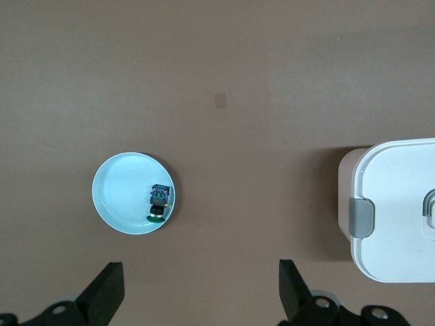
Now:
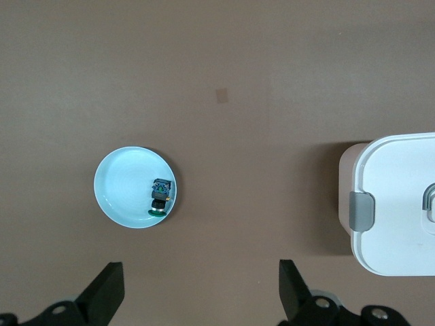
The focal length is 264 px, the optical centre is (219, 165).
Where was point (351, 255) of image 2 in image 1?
[350, 261]
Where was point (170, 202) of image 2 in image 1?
[168, 208]
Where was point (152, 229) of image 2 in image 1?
[151, 235]
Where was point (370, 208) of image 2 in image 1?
[370, 215]
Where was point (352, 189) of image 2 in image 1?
[351, 195]
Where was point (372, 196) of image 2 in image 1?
[372, 202]
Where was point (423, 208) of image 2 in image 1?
[423, 214]
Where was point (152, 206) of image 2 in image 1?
[151, 212]
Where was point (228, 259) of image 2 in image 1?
[227, 265]
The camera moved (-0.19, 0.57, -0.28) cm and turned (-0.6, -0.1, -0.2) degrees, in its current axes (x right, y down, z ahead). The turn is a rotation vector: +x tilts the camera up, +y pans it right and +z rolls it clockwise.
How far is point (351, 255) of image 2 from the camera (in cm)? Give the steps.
In image 1: (350, 261)
Lens distortion: small
Without the rotation = (350, 261) rotated by (0.6, 0.1, 0.2) degrees = (350, 258)
Parallax in y = 258 − 255 = 3 px, too small to triangulate
Depth ≈ 59.0 cm
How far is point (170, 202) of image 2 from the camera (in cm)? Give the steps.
In image 1: (168, 208)
Lens distortion: small
Without the rotation = (168, 208) rotated by (0.6, 0.1, 0.2) degrees = (168, 205)
Parallax in y = 205 − 202 = 3 px, too small to triangulate
Depth ≈ 58.2 cm
